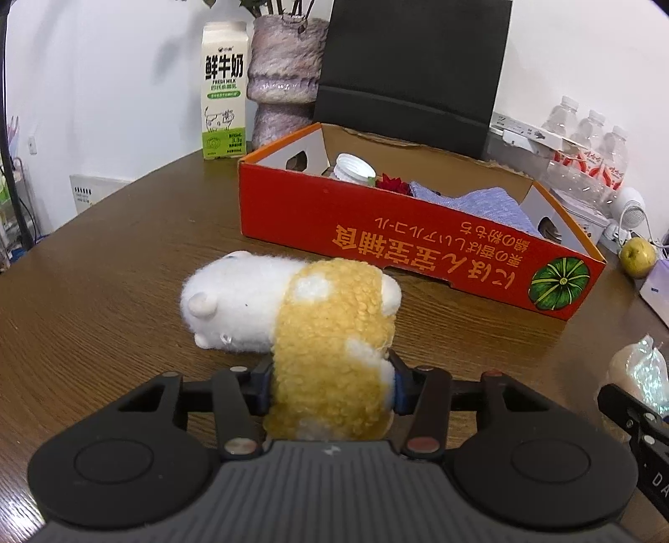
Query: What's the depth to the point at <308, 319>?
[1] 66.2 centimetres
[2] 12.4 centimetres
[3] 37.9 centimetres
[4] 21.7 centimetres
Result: 2
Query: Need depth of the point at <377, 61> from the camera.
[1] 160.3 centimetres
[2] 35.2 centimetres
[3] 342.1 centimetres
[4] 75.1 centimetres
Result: 2
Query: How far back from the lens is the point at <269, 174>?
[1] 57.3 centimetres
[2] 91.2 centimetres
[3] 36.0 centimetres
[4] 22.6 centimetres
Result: 4
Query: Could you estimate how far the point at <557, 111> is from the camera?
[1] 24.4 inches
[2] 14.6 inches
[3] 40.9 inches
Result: 2
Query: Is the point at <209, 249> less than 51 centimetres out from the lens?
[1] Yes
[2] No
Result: 1
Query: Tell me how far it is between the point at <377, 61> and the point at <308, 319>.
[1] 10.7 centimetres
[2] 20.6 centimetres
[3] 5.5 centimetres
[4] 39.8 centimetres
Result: 4
